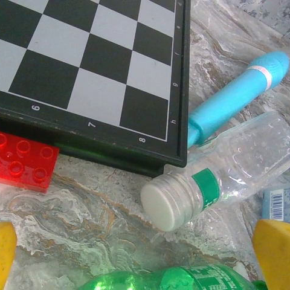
What's the forward offset of the red toy brick at x=3, y=157 from the fingertips along the tool axis? Roughly is fine. Looks like 7 cm.
Sideways distance, fingertips to the red toy brick at x=3, y=157? Roughly is fine. Just about 9 cm left.
